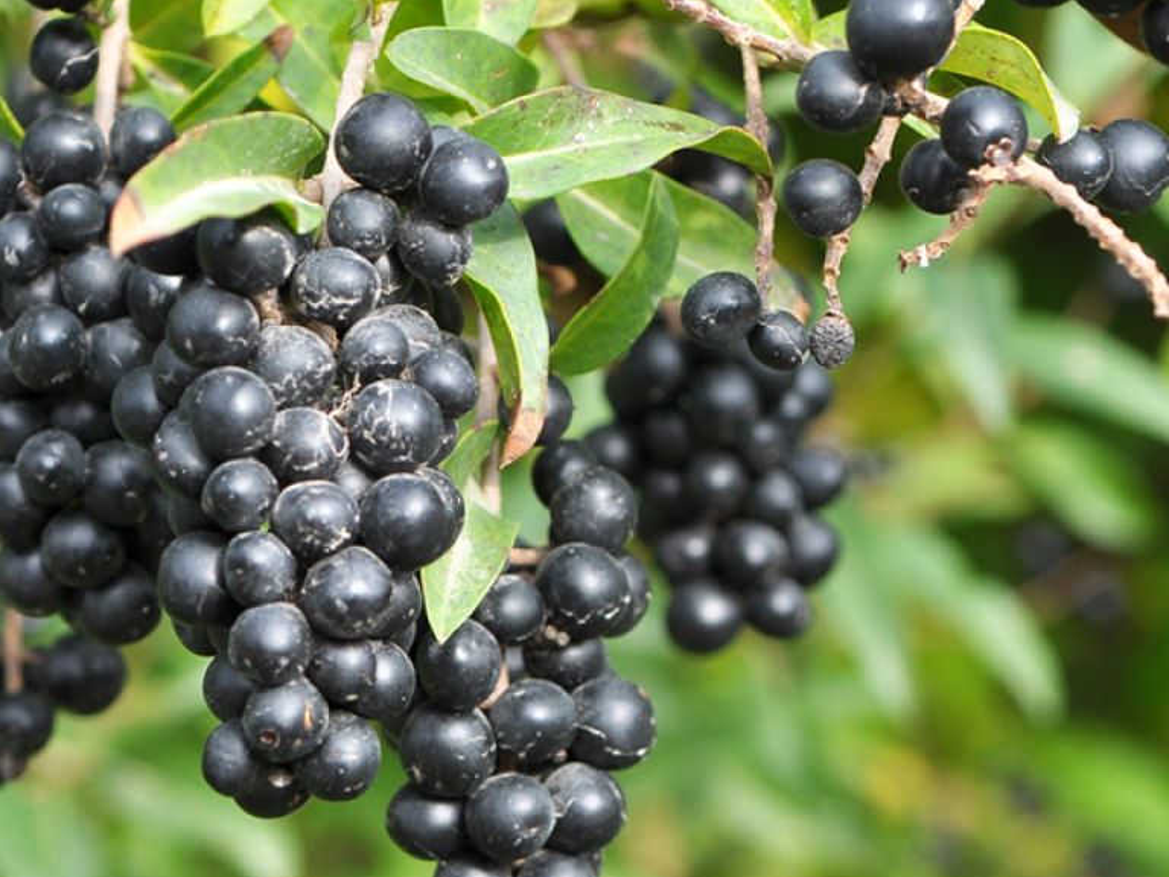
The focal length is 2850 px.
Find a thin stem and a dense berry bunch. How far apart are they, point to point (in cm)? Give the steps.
Thin stem: pixel (763, 180), depth ≈ 24.3 cm
Dense berry bunch: pixel (40, 405), depth ≈ 24.9 cm
Difference across the image ≈ 6.5 cm
Depth difference = 24.9 - 24.3 = 0.6 cm
Distance = √(difference across the image² + depth difference²) = √(6.5² + 0.6²) = 6.5 cm
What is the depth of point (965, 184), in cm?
22.7
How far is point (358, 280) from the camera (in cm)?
22.2
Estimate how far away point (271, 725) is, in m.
0.217
